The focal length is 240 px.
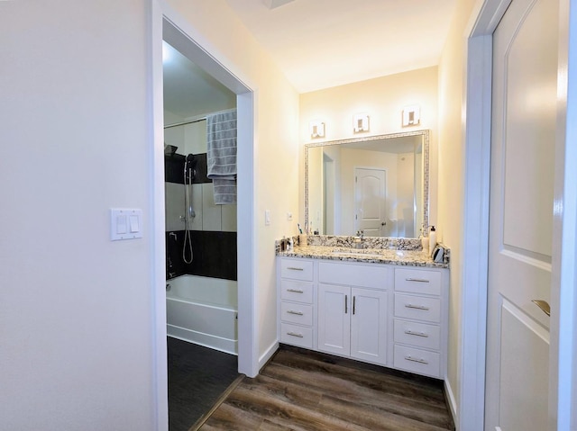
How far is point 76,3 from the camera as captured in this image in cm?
77

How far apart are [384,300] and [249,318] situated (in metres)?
1.03

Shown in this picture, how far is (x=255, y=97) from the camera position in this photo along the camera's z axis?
181 cm

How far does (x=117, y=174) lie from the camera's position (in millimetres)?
888

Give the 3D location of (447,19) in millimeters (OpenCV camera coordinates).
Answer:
(1066, -1316, 1621)

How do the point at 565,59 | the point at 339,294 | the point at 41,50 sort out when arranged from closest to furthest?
the point at 565,59
the point at 41,50
the point at 339,294

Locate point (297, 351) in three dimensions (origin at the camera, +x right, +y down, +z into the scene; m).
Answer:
(0.08, 1.23, 2.18)

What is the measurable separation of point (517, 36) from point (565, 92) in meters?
0.70

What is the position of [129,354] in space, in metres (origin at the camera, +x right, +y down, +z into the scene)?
(-0.62, 0.54, 0.94)

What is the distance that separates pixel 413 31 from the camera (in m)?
1.72

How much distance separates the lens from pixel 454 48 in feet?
5.01

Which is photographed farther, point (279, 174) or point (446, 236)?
point (279, 174)

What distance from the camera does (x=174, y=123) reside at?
3205 mm

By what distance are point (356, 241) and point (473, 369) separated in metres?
1.32

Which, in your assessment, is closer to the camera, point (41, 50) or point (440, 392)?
point (41, 50)

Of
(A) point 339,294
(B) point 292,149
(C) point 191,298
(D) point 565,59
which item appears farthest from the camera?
(C) point 191,298

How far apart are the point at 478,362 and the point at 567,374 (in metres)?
0.90

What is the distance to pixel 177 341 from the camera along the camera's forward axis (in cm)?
233

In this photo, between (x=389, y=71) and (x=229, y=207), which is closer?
(x=389, y=71)

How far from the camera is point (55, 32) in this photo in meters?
0.72

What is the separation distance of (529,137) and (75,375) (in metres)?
1.75

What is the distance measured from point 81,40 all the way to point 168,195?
2444mm

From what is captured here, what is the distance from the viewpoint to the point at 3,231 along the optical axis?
2.06 feet
